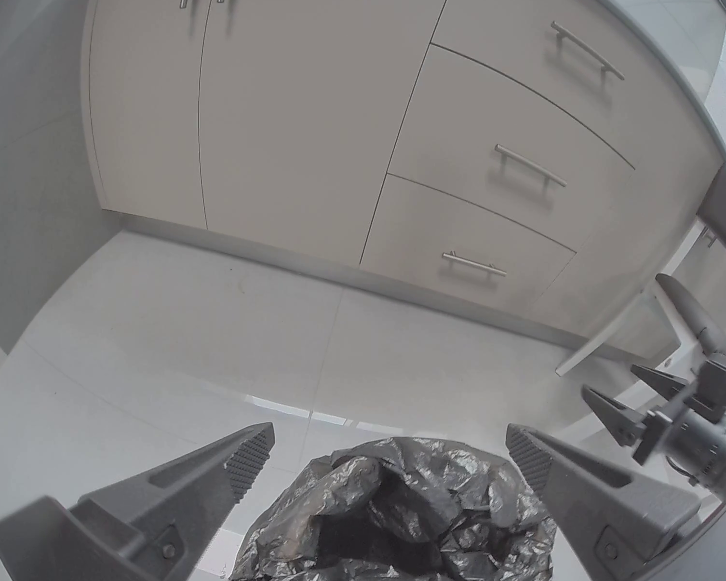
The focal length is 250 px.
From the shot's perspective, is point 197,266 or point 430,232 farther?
point 197,266

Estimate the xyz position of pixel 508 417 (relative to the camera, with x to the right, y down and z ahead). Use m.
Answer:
(0.343, 0.301, 0.488)

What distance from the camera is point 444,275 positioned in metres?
0.546

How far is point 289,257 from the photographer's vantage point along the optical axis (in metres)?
0.645

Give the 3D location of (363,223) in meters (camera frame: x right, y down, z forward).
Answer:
(-0.001, -0.133, 0.493)

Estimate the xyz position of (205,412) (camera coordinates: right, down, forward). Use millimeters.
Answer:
(-281, 206, 370)

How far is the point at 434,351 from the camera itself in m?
0.590

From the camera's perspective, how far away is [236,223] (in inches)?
20.76

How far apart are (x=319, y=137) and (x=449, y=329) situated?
552 mm

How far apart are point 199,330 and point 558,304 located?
0.868m

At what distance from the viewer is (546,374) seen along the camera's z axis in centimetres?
61.2

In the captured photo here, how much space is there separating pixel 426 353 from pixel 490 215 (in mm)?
343

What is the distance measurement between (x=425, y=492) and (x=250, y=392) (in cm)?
38.0

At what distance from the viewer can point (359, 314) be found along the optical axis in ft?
2.044

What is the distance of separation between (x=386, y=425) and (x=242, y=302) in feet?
1.378

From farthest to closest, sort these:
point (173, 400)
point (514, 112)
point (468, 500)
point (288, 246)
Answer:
point (288, 246), point (173, 400), point (514, 112), point (468, 500)

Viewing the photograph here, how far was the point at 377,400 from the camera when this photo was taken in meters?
0.465

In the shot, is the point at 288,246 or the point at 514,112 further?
the point at 288,246

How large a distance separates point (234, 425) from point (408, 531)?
13.25 inches

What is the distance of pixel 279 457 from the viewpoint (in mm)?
352

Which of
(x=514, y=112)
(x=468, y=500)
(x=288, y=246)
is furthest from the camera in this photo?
(x=288, y=246)

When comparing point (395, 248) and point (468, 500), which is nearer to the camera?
point (468, 500)

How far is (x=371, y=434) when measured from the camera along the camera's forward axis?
16.30 inches
